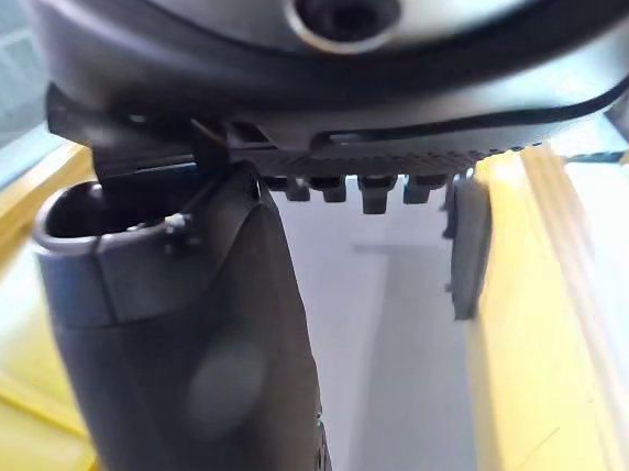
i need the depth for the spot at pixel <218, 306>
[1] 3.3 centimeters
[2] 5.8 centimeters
2
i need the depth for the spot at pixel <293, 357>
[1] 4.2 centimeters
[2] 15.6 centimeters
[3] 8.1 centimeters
3
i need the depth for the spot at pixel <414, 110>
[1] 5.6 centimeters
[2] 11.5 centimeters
1
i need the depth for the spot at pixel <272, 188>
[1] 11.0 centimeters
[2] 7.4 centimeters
1
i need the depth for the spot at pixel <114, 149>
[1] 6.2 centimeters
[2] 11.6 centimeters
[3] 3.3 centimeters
1
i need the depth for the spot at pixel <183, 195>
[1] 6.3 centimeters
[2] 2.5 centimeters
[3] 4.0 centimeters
1
